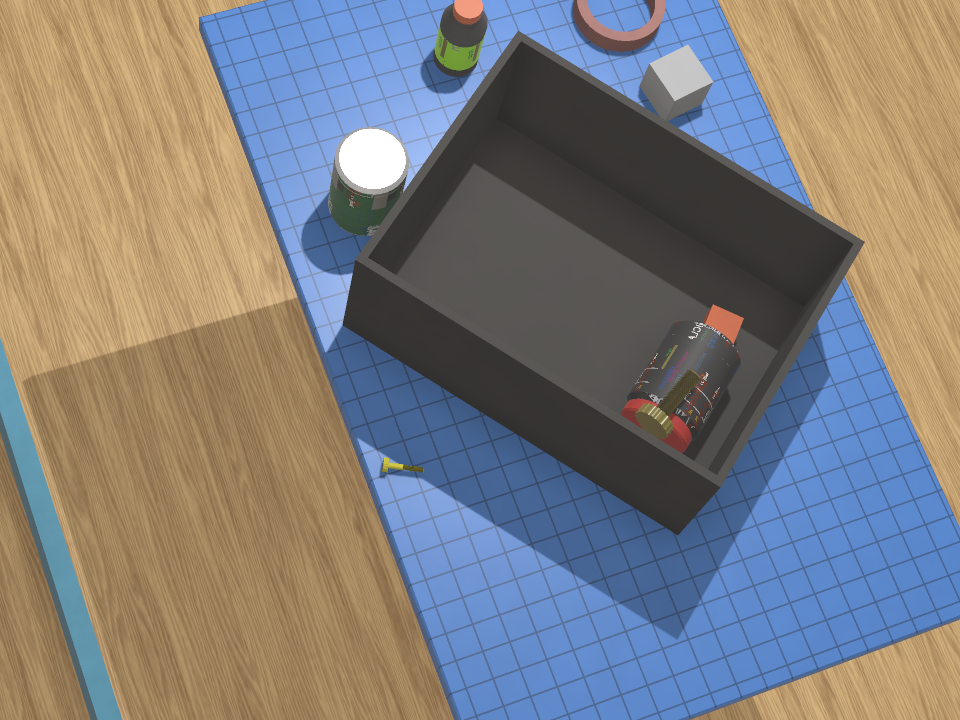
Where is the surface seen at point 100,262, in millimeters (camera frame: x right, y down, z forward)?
(-532, -137, 2746)

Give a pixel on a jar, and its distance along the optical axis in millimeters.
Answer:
(669,368), 1940 millimeters

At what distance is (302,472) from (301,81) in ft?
2.465

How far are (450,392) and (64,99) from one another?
109.6 cm

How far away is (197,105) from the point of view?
2850 mm

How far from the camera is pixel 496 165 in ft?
6.809

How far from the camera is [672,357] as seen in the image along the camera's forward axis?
1946 millimetres

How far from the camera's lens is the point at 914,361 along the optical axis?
2.866 metres

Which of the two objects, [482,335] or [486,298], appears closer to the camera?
[482,335]

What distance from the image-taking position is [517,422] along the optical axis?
194.9 centimetres

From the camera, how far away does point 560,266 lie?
2.045m

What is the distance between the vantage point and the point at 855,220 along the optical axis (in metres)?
2.934

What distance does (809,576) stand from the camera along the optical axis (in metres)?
1.968

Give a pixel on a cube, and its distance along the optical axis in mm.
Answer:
[676,83], 2085 mm

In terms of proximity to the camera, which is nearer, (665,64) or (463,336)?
(463,336)

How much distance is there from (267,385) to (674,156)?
0.932 m

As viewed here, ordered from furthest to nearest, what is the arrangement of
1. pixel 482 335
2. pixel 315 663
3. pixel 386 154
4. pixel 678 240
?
1. pixel 315 663
2. pixel 678 240
3. pixel 386 154
4. pixel 482 335

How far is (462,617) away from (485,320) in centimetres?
31.1

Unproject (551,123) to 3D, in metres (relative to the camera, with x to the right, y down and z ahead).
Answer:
(0.074, -0.246, 2.040)
